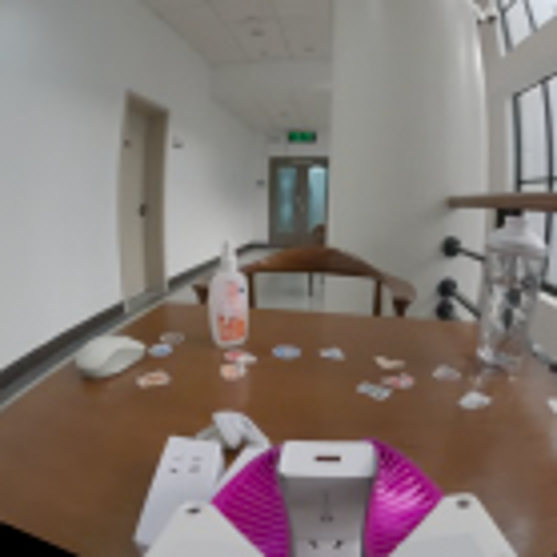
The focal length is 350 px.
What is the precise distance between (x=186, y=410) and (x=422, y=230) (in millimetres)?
1328

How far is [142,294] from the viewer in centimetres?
363.3

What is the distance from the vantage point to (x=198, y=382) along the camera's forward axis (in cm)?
39.4

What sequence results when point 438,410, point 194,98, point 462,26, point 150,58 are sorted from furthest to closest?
1. point 194,98
2. point 150,58
3. point 462,26
4. point 438,410

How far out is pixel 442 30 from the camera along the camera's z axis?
1246 mm

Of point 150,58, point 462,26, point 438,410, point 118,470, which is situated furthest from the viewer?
point 150,58

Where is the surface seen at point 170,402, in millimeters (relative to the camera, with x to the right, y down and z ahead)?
(-119, 130, 349)

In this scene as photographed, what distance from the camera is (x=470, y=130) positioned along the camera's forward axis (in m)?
1.350

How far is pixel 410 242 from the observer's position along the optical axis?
1.429m

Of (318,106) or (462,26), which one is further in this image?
(318,106)

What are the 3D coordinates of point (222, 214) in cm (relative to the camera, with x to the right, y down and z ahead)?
(-93.3, -105.9, 567.3)

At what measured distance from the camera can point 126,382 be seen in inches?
15.19

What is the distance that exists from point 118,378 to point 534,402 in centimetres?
51.2

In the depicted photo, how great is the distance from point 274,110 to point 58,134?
4361mm

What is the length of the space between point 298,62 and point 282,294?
334.9cm

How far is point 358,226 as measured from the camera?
1.531 meters

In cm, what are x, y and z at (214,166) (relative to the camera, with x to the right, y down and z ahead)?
(-99.9, -171.3, 511.3)

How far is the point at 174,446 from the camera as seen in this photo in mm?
230

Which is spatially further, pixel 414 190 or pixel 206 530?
pixel 414 190

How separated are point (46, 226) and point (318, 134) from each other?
19.486 feet

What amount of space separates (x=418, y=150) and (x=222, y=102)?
15.065ft

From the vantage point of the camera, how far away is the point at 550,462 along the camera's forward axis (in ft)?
0.683

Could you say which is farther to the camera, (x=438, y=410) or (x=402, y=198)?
(x=402, y=198)
